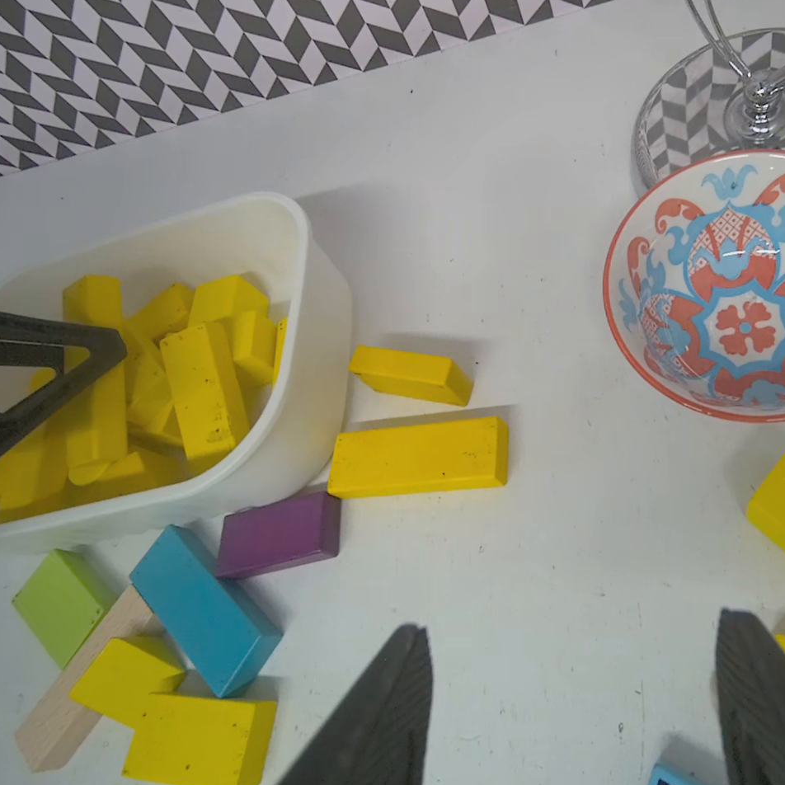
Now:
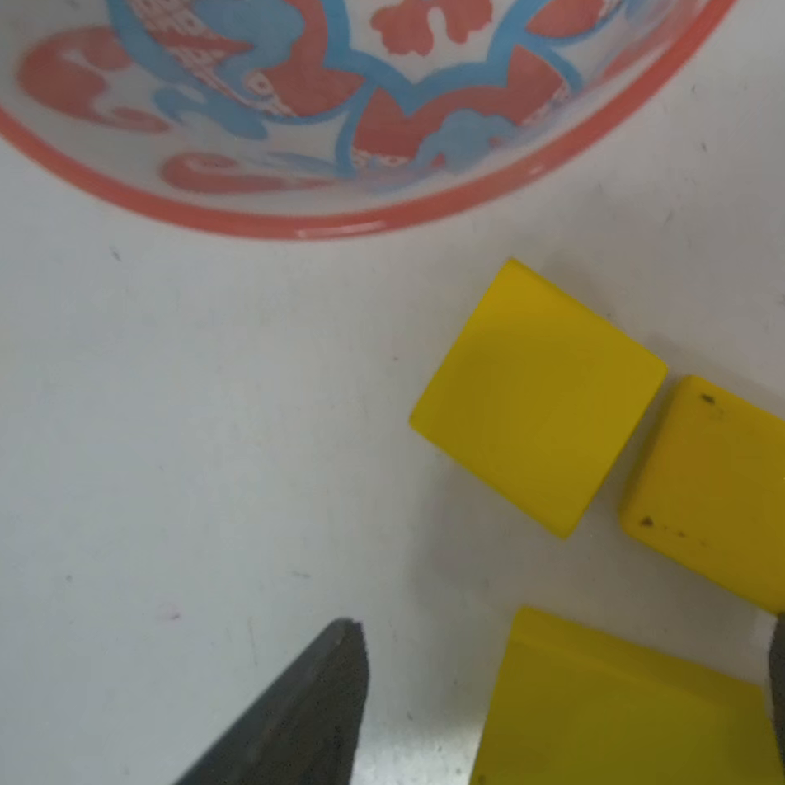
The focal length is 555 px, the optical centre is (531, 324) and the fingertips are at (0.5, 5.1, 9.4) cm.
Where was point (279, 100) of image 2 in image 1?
[684, 369]
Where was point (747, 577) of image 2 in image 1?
out of view
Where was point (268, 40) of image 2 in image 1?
[677, 345]
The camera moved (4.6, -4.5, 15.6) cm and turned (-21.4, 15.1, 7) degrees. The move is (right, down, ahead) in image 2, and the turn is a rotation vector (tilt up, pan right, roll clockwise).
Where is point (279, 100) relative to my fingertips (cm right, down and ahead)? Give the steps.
In image 1: (684, 369)
Lens distortion: small
With the camera's turn undone = (684, 369) rotated by (21.4, -15.1, -7) degrees = (527, 148)
Parallax in x = 527 - 279 = 248 px
Pixels from centre = 527 - 531 = -4 px
Depth = (focal length × move right - pixels from centre × move ahead) / parallax = (555 × 4.6 - (-4) × 15.6) / 248 = (2553 - (-62.4)) / 248 = 2615.4 / 248 = 10.5 cm
Right of the camera ≈ -4.8 cm
Down from the camera ≈ -4.0 cm
From the fingertips = (right, down, depth) - fingertips = (-4.8, -4.0, 10.5) - (0.5, 5.1, 9.4) = (-5.3, -9.1, 1.1) cm
Is that point where the fingertips would close? no
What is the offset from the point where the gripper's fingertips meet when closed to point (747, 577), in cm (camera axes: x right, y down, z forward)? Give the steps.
In image 1: out of view, so can't triangulate
Depth ≈ 9.6 cm
Right of the camera ≈ 3.7 cm
Down from the camera ≈ 4.1 cm
From the fingertips = (right, down, depth) - fingertips = (3.7, 4.1, 9.6) - (0.5, 5.1, 9.4) = (3.2, -1.0, 0.2) cm
Is that point where the fingertips would close? maybe
